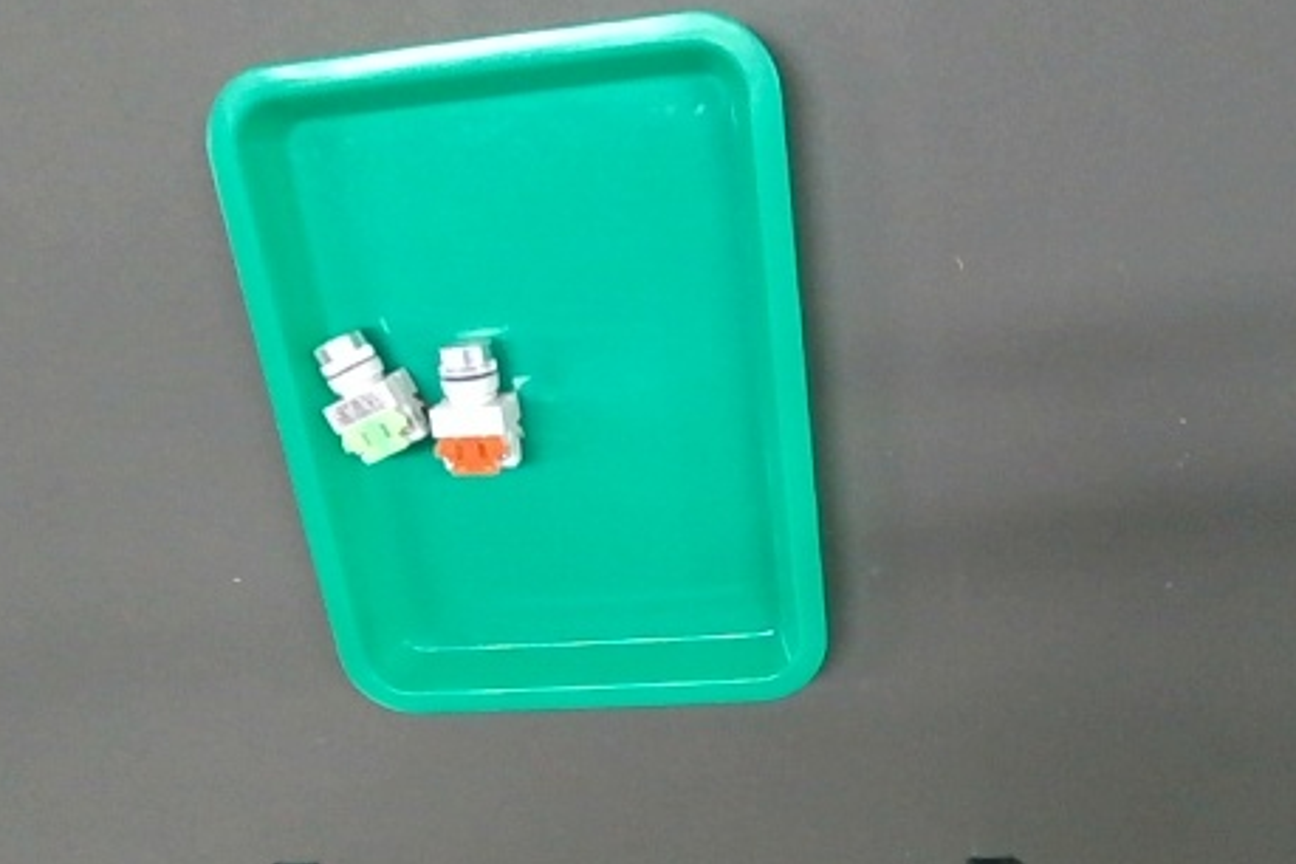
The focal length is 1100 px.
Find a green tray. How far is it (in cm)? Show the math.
Pixel: (628, 201)
Endpoints: (487, 40), (551, 706)
Apparent size = sqrt((551 - 487)**2 + (706 - 40)**2) = 669 px
Physical size ~ 33.0 cm
Distance from the camera = focal length * physical size / apparent size = 1100 * 33.0 / 669 = 54.3 cm
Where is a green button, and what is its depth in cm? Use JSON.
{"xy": [374, 399], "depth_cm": 53.9}
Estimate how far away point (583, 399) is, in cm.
55.2
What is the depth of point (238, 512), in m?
0.60
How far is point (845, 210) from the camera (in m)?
0.50
